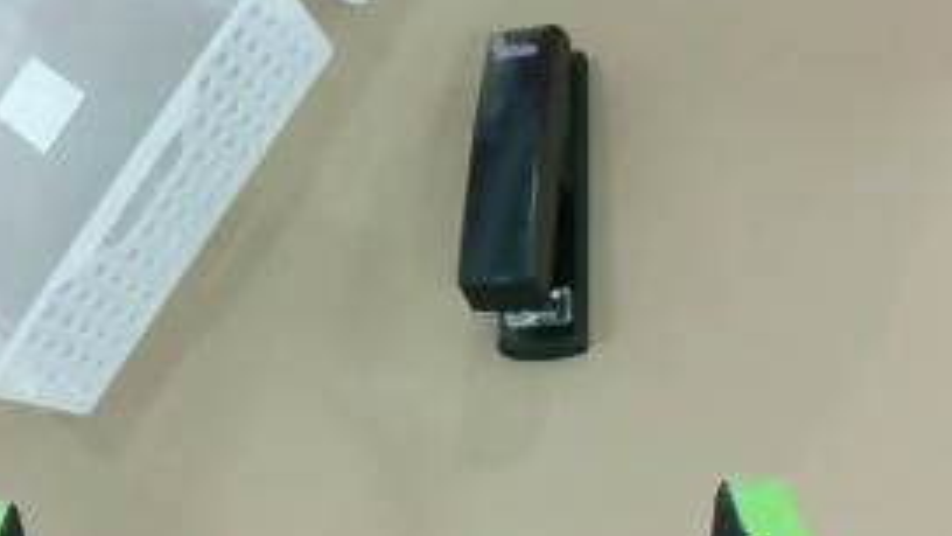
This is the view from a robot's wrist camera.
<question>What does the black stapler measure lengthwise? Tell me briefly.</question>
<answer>Looks like 12 cm.</answer>
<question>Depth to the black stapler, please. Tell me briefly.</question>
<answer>Approximately 41 cm.</answer>
